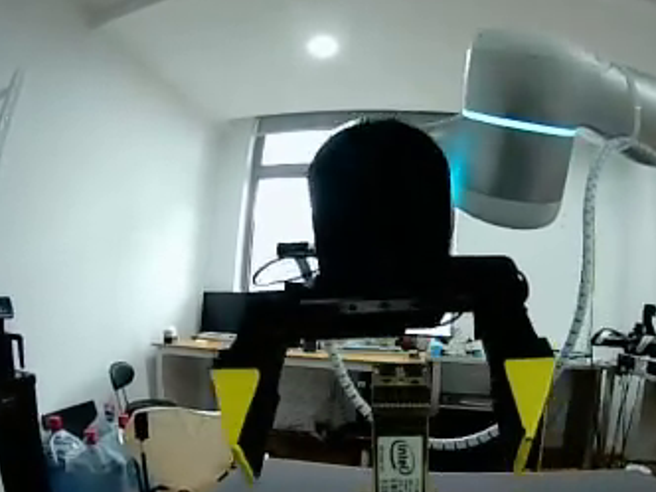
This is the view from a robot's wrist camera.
### Guess how far pixel 299,56 is from the lens. Report lengths in cm. Digits only.
255

### I'm trying to figure out if pixel 200,137 or pixel 572,234 is closer to the camera. Which?
pixel 572,234

### How far away does pixel 591,366 sit from the point where this was shot, in cm? Digits only.
210

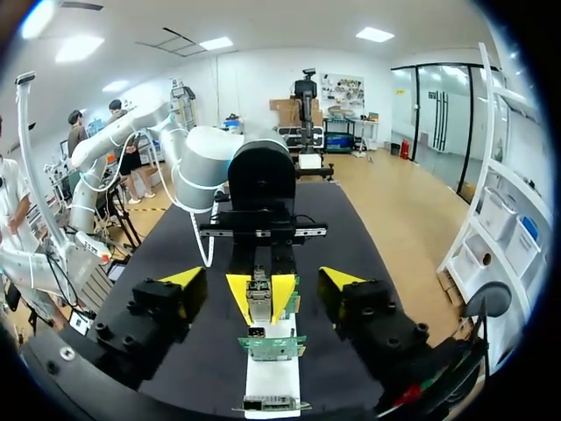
### Guess how far pixel 393,96 is from the lens. Report lengths in cm. Digits only.
324

### I'm trying to figure out if pixel 374,132 or pixel 316,327 is closer to the camera. Which?
pixel 316,327

### How far away does pixel 354,120 sit from the point where this was shot, in cm? Digits only.
347

